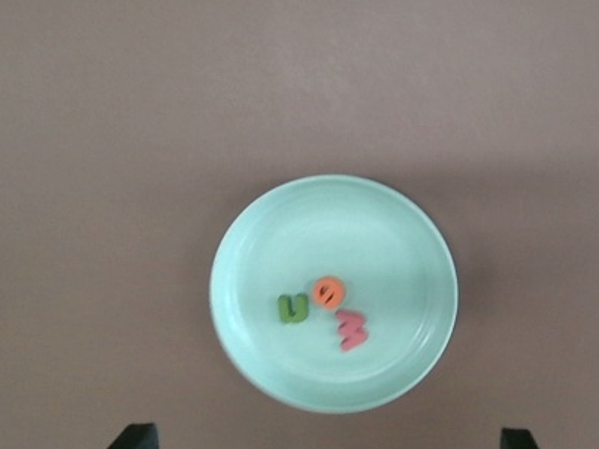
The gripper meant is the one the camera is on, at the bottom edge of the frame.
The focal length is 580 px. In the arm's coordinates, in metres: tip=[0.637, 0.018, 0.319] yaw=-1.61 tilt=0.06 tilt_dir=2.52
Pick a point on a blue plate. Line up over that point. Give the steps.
Blue plate: at (344, 227)
Where the gripper would land: (369, 237)
Error right in the image ≈ -0.020 m
Error up in the image ≈ 0.008 m
Image right, in the arm's axes = (cos(yaw), sin(yaw)) = (cos(-1.61), sin(-1.61)) = (-0.039, -0.999)
Image up, in the arm's axes = (-sin(yaw), cos(yaw)) = (0.999, -0.039)
Move = error right × image right + error up × image up = -0.020 × (-0.039, -0.999) + 0.008 × (0.999, -0.039) = (0.009, 0.020) m
Target = tip + move = (0.637, 0.018) + (0.009, 0.020) = (0.646, 0.038) m
Length of the move = √(0.009² + 0.020²) = 0.022 m
Lined up to begin with (within 0.02 m)? 0.022 ≥ 0.02, so no
